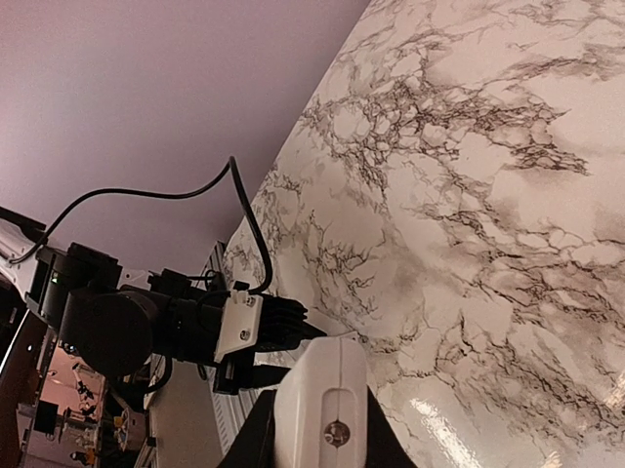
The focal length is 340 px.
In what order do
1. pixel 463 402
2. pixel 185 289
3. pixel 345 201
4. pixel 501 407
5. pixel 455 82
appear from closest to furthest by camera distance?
pixel 501 407, pixel 463 402, pixel 455 82, pixel 345 201, pixel 185 289

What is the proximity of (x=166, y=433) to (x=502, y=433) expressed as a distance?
0.750 meters

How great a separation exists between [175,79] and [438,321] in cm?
63.3

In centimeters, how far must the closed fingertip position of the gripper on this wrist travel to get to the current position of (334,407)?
3.6

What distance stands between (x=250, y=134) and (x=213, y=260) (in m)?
0.299

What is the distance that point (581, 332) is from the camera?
141mm

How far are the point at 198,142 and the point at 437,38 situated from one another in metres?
0.499

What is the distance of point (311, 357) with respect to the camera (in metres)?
0.069

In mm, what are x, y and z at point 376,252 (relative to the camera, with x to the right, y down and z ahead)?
(69, 20, 320)

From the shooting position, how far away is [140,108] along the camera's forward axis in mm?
594

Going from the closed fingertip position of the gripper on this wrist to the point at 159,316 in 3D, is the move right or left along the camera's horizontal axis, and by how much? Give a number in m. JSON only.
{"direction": "left", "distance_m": 0.123}

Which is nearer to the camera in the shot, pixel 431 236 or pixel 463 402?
pixel 463 402

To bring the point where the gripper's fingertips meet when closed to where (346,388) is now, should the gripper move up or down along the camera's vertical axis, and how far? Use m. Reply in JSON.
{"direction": "up", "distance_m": 0.018}

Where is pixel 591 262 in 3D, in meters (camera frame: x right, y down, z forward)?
(0.170, 0.018, 0.149)

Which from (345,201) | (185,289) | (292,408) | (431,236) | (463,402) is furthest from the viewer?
(185,289)

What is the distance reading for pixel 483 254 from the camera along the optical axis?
22.0 centimetres

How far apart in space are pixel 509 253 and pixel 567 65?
0.545ft

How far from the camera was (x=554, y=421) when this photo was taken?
0.434ft

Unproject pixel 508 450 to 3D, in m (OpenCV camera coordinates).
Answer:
(0.122, 0.131, 0.146)

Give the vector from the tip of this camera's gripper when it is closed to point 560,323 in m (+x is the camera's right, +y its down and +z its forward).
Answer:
(0.149, 0.003, 0.061)

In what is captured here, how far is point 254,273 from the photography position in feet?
1.773

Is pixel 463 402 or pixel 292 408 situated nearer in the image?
pixel 292 408

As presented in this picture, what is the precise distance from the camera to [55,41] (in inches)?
18.30

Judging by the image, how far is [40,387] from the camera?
2.550m

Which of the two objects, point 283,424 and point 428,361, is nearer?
point 283,424

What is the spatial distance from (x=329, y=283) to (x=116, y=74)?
575 mm

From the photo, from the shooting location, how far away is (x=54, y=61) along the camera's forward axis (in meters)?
0.483
